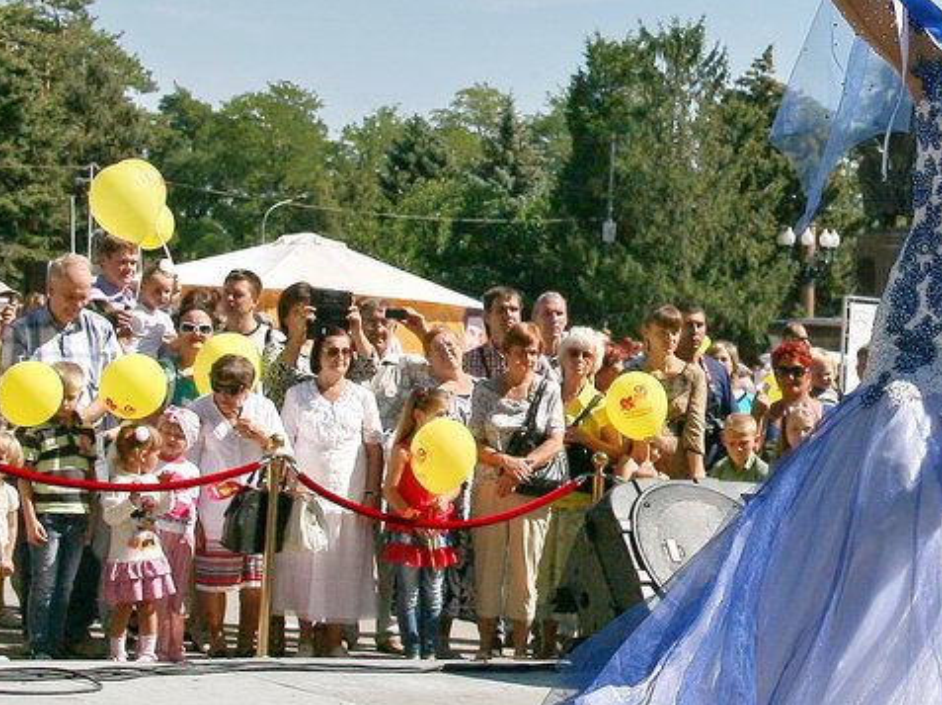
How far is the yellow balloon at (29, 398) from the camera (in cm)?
921.1
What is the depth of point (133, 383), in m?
9.609
